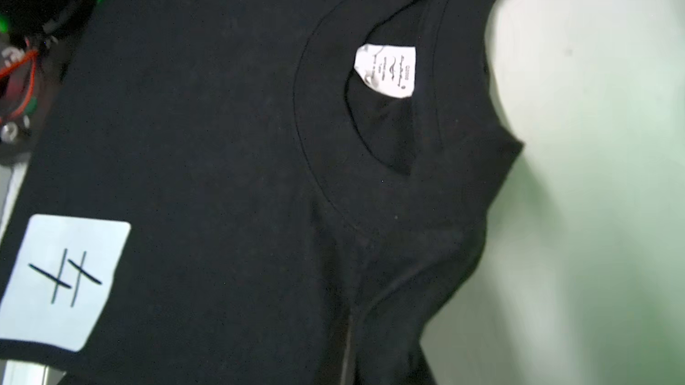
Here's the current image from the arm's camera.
Depth to the sticker at x=60, y=284, please. Tell me briefly.
=> Around 0.14 metres.
In this wrist-cam shot, is the black t-shirt at x=302, y=193 right of the fingers?
=> no
how far left-right is the sticker at x=60, y=284 relative to the hand
Tell me briefly.
=> Around 0.14 metres left.
In the end effector frame, what up/down move lines me up with the black t-shirt at x=302, y=193? Tell me briefly.
=> Moving 0.01 metres up aligns it.
Please estimate how far the black t-shirt at x=302, y=193 lies ahead of the gripper tips along its pointing axis. Tell me briefly.
=> 0.05 metres in the pointing direction.
